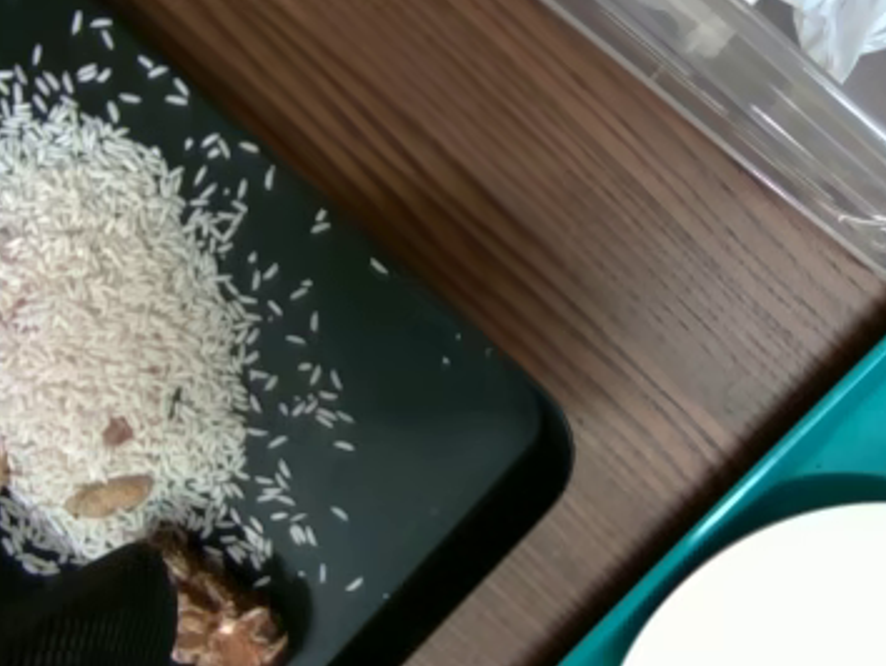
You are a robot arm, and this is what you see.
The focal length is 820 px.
lateral correction for the white dish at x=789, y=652 ... right by 8 centimeters
the white dish ahead of fingertips along the gripper's axis ... 14 centimeters
hand-cam up/down offset from the gripper axis to the white dish ... down by 17 centimeters
